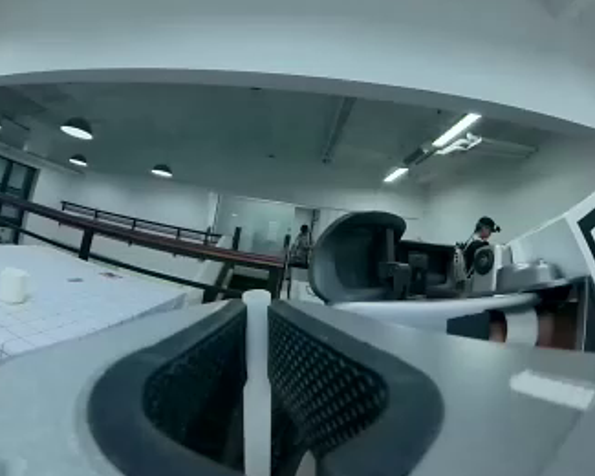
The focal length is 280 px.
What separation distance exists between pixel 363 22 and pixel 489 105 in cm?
103.8

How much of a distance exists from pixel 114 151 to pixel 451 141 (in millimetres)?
6896

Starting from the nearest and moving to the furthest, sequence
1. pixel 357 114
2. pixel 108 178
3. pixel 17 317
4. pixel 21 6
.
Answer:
pixel 17 317 < pixel 21 6 < pixel 357 114 < pixel 108 178

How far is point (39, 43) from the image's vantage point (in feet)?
4.92

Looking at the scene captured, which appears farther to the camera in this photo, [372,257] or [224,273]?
[224,273]

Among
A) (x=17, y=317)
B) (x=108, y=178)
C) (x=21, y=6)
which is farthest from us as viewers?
(x=108, y=178)

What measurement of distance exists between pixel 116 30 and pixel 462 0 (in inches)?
112.45

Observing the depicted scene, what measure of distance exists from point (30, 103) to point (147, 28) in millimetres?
5385

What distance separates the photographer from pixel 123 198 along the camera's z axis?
216.60 inches

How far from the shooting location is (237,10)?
1.53 meters

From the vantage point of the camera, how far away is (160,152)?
554.6cm

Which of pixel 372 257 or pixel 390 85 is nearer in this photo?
pixel 372 257

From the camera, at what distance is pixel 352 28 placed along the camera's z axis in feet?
5.09

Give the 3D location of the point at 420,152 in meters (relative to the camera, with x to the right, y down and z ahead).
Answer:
(2.102, -1.345, 4.415)

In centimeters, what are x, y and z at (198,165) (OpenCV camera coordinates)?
(-214.8, -153.4, 561.5)

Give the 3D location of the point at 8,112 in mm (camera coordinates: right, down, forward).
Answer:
(-6005, -2269, 3471)

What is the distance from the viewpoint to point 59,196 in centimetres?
529.0

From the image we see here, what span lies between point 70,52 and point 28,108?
15.387 feet

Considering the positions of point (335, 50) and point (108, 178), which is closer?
point (335, 50)

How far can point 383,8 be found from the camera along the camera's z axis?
1550 mm

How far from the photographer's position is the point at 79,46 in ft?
4.96

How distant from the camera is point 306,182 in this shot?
5900 millimetres

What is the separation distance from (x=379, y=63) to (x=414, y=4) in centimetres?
67.5
